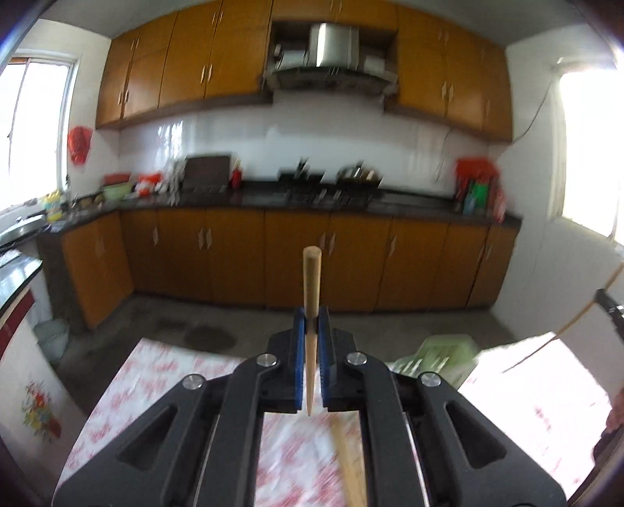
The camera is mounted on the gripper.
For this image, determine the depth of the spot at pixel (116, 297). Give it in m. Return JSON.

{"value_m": 1.33}

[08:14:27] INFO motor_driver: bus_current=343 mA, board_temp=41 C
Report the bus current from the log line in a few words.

343 mA

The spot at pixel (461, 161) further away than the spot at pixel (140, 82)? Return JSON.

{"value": true}

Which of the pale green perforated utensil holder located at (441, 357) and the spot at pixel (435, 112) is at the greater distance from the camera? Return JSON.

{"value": "spot at pixel (435, 112)"}

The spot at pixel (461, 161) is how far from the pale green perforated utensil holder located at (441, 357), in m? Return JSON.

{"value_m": 1.98}

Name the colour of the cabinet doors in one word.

Brown

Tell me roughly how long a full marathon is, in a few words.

About 42.2 kilometres

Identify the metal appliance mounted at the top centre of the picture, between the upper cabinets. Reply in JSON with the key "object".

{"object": "range hood"}

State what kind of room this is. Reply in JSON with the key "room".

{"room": "kitchen"}

